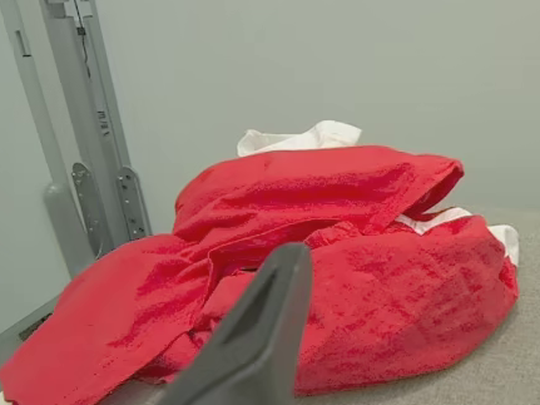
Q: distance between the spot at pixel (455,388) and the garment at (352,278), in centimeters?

About 7.8 centimeters, straight-line.

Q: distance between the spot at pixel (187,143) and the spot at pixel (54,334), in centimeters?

About 63.9 centimeters, straight-line.

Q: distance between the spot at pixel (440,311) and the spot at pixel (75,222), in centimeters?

About 84.7 centimeters, straight-line.

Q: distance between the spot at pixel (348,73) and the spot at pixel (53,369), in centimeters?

About 57.8 centimeters, straight-line.

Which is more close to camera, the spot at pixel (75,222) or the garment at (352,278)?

Going with the garment at (352,278).

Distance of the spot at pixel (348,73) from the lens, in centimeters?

That's 82.4 centimeters.

